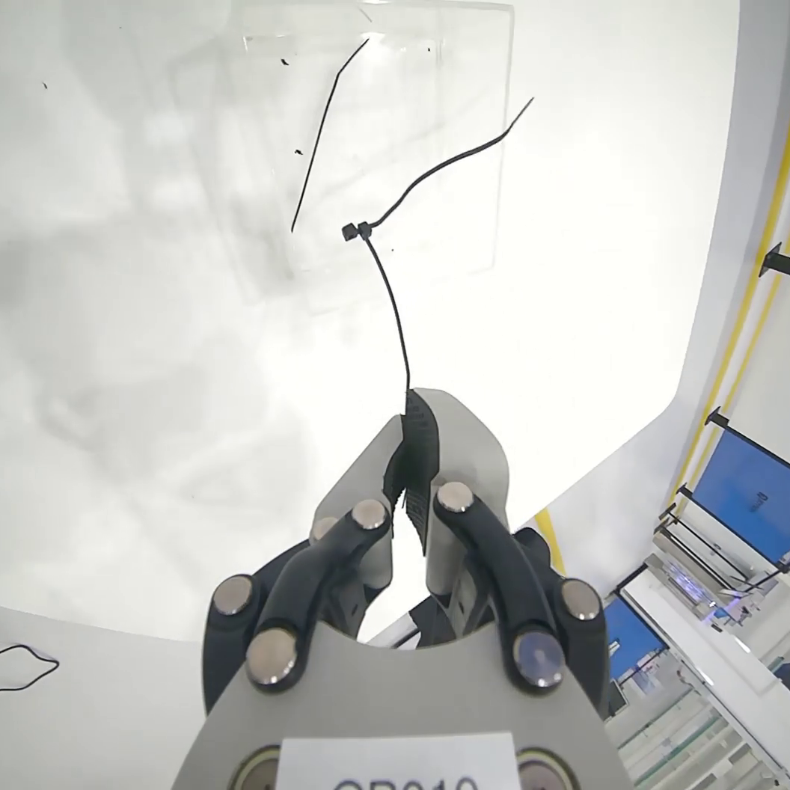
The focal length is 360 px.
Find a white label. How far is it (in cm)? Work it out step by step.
Position in the image: (481, 761)
Edges: (280, 761), (515, 761)
Span in the image = 515 - 280 = 235 px
Physical span ≈ 3.2 cm
Depth = focal length · physical span / span in the image = 360 · 3.2 / 235 = 4.9 cm
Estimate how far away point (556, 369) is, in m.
0.323
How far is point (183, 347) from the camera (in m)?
0.165
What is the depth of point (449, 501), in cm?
7.9
